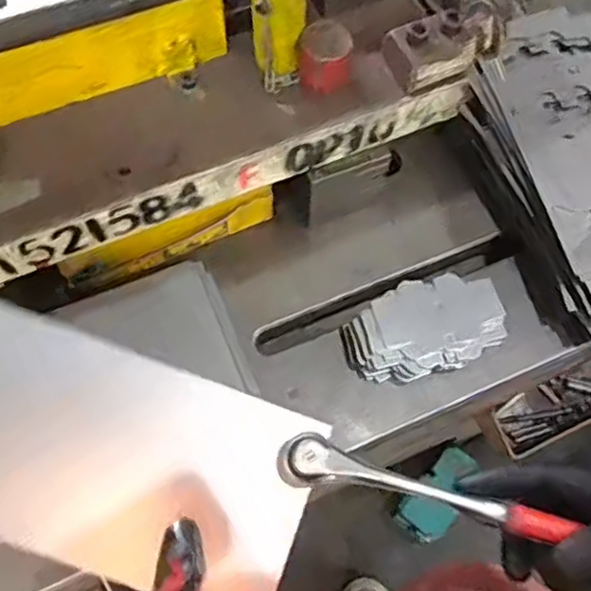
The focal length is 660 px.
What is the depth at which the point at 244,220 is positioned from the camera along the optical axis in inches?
23.48

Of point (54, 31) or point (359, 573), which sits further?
point (359, 573)

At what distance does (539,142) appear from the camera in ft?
1.96

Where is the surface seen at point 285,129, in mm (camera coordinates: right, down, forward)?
(-7, -129, 513)

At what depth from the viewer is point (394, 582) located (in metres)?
1.30

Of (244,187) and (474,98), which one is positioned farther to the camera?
(474,98)

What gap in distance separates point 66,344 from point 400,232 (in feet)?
1.14

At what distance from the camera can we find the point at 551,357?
0.58 meters

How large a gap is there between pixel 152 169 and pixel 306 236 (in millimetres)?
168

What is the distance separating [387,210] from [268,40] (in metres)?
0.21

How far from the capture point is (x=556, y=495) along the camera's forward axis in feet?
1.29

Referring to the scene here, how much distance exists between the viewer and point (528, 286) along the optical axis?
60.6 centimetres

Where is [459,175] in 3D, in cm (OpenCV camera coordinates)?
(16.6, -12.1, 65.8)

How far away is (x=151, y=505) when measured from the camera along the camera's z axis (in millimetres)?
376

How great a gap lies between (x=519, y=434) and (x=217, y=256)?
464 mm

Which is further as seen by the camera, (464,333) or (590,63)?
(590,63)

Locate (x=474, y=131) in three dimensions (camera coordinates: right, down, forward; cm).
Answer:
(17.1, -15.7, 62.2)

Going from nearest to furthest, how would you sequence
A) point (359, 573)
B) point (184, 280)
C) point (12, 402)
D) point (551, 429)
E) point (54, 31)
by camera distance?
point (12, 402) < point (54, 31) < point (184, 280) < point (551, 429) < point (359, 573)

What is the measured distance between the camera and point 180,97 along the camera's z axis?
0.52 meters

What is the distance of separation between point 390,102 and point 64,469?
365 millimetres

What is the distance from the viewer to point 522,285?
0.61m

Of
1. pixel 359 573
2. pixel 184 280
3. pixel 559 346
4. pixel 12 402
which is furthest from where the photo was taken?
pixel 359 573

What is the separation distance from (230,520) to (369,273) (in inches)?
12.12
